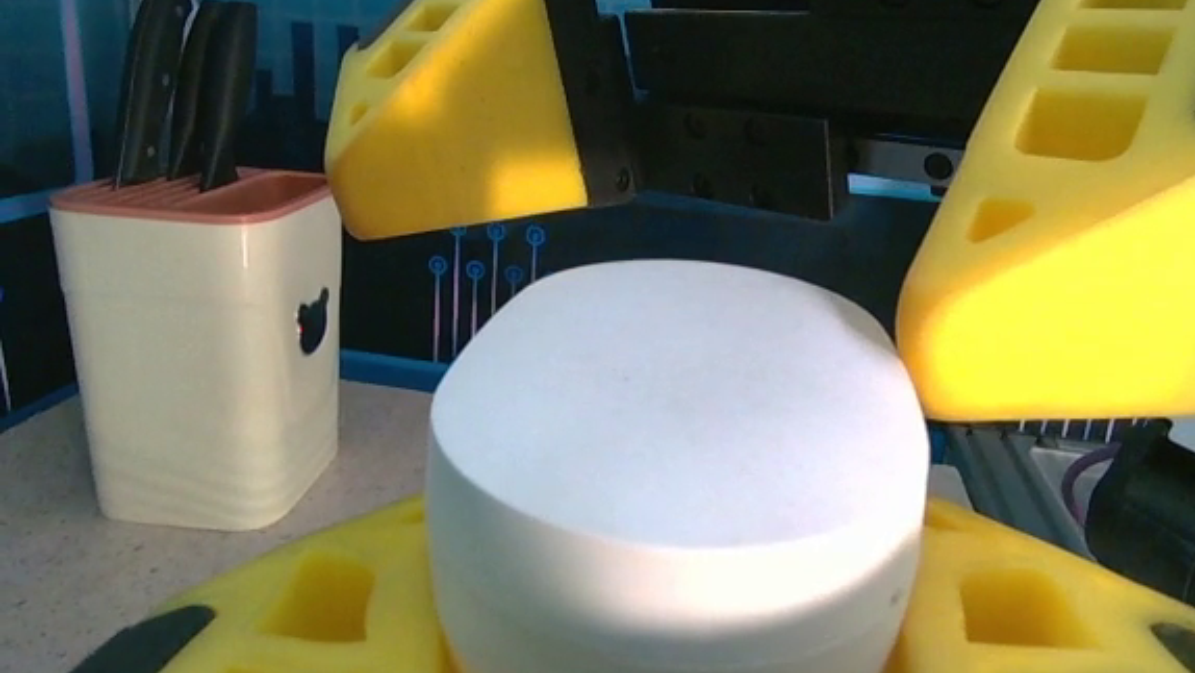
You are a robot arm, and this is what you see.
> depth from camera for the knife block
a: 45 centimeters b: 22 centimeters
a
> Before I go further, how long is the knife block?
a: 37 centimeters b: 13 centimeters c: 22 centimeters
c
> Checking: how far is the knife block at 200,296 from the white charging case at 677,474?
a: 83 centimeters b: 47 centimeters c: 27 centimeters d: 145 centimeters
b
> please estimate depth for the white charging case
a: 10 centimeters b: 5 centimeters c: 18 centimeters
b
